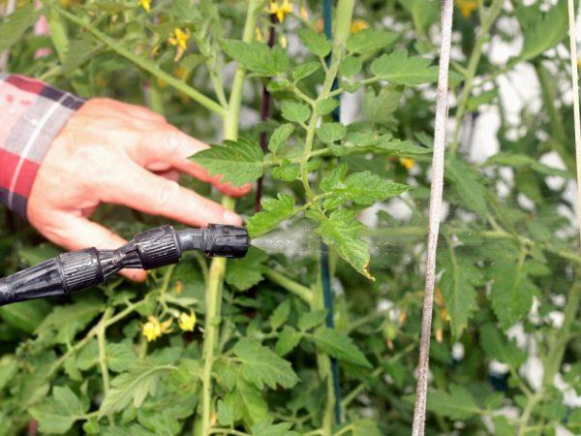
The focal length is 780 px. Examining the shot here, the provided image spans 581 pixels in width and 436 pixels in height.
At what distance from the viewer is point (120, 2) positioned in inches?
28.0

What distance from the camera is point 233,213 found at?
74cm

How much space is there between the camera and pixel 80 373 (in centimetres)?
81

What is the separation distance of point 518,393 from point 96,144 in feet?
2.24

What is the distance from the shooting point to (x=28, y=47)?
1057 mm

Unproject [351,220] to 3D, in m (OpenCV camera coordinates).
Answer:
(0.05, 0.00, 0.59)

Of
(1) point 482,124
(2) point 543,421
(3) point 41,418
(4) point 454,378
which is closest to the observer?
(3) point 41,418

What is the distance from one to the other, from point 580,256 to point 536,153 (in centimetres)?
30

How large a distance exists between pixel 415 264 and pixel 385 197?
1.33ft

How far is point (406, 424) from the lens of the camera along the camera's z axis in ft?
3.35

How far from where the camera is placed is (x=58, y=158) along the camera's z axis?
73cm

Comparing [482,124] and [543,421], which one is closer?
[543,421]

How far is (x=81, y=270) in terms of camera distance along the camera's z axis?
0.56 metres

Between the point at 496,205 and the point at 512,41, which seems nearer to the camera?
the point at 496,205

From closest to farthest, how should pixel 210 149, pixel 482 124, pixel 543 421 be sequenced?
pixel 210 149 < pixel 543 421 < pixel 482 124

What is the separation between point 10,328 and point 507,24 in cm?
103

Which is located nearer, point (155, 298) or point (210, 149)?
point (210, 149)

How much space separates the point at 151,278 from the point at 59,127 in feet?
0.59

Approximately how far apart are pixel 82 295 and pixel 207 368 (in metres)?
0.19

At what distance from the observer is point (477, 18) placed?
131cm

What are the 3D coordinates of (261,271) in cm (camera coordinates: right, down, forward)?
(-3, 5, 76)

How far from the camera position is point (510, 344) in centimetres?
92

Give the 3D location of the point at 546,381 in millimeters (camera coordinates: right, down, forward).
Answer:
(300, 191, 913)
